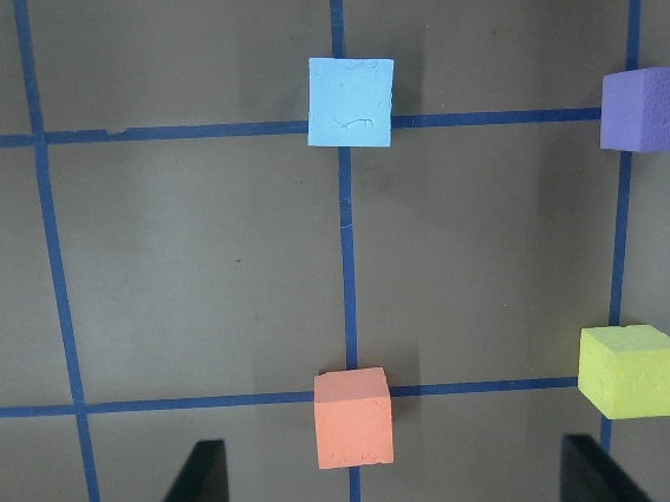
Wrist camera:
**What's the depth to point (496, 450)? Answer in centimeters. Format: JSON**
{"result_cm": 51}

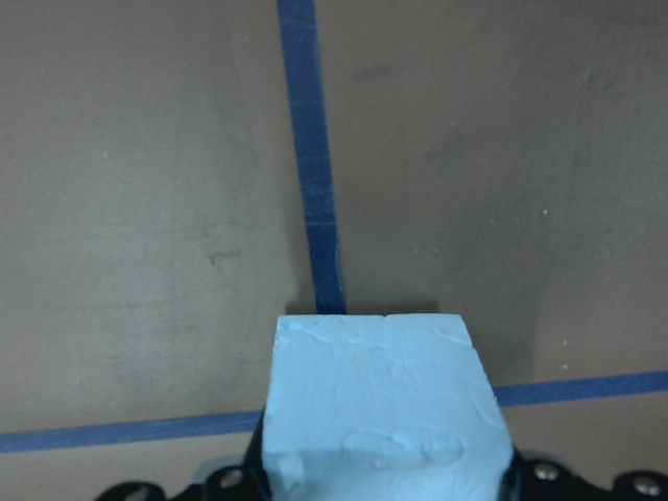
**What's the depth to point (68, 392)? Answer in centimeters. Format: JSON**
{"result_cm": 19}

